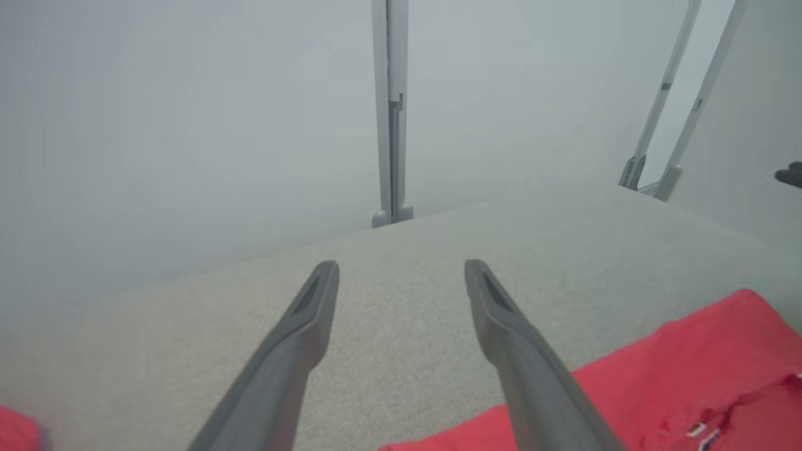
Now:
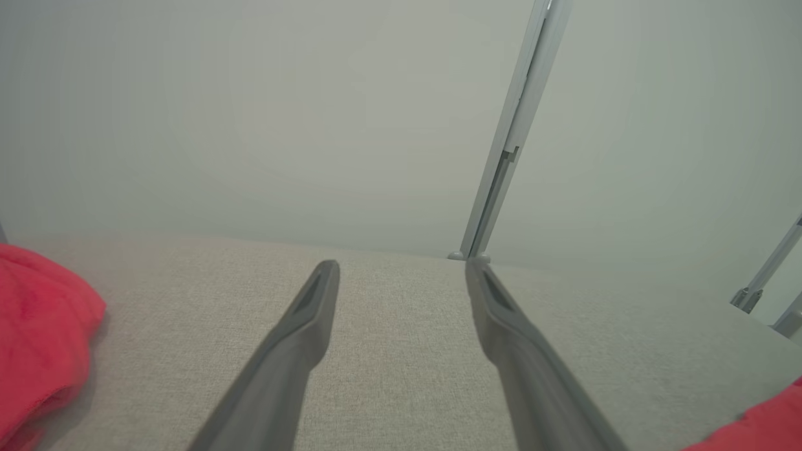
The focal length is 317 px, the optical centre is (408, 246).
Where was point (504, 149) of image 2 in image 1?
[390, 99]
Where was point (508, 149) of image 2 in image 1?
[393, 98]
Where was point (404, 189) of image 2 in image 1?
[305, 170]
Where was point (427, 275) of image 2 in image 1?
[350, 259]
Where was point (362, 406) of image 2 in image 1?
[319, 412]
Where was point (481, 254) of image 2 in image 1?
[402, 206]
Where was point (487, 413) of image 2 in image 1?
[425, 372]
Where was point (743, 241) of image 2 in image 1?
[621, 118]
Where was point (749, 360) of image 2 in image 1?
[631, 234]
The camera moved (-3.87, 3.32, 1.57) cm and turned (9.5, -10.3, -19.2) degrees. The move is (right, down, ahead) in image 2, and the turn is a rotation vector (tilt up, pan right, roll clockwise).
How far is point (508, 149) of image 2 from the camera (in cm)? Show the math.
Same point in image 1: (393, 98)
Lens distortion: small
With the camera's turn undone = (393, 98) rotated by (-9.5, 10.3, 19.2) degrees = (488, 167)
Parallax in x = 488 − 508 = -20 px
Pixels from centre = 488 − 408 = 80 px
Depth = (focal length × move right − pixels from centre × move ahead) ÷ parallax = (317 × (-3.87) − 80 × 1.57) ÷ (-20) = (-1226.79 − 125.6) ÷ (-20) = -1352.39 ÷ (-20) = 67.6 cm
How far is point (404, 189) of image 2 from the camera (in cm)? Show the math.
Same point in image 1: (305, 170)
Lens distortion: small
With the camera's turn undone = (305, 170) rotated by (-9.5, 10.3, 19.2) degrees = (386, 206)
Parallax in x = 386 − 404 = -18 px
Pixels from centre = 386 − 408 = -22 px
Depth = (focal length × move right − pixels from centre × move ahead) ÷ parallax = (317 × (-3.87) − (-22) × 1.57) ÷ (-18) = (-1226.79 − (-34.54)) ÷ (-18) = -1192.25 ÷ (-18) = 66.2 cm
